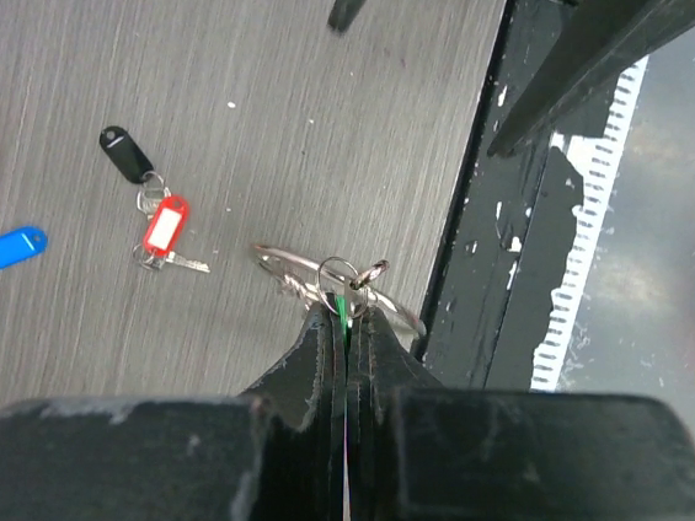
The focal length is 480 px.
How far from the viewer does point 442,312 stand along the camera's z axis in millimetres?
409

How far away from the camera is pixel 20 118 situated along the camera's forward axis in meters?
0.353

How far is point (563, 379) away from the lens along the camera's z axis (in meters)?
0.426

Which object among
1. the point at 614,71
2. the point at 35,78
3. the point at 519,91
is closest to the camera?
the point at 614,71

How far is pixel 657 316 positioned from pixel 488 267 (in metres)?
0.171

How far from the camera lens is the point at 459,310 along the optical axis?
16.15 inches

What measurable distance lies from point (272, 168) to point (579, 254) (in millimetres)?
273

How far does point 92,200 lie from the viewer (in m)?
0.365

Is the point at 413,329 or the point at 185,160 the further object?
the point at 413,329

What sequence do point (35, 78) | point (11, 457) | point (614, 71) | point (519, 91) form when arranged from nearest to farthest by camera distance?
point (11, 457) < point (614, 71) < point (35, 78) < point (519, 91)

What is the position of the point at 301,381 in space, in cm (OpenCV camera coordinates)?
(-0.8, 2.1, 8.4)

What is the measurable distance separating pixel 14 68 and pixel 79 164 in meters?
0.079

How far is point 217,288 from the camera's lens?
38.4 cm

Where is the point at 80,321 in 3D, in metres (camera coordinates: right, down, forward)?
(-0.205, 0.047, 0.374)

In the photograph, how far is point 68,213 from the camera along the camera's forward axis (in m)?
0.364

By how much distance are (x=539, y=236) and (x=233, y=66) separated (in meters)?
0.285

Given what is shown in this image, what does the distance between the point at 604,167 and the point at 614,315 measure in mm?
132

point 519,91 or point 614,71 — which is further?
point 519,91

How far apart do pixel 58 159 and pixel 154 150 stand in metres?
0.069

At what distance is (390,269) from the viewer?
39.9cm

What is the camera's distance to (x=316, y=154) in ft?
1.252

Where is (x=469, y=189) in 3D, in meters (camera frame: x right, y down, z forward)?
(0.102, -0.059, 0.399)

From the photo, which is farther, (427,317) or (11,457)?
(427,317)
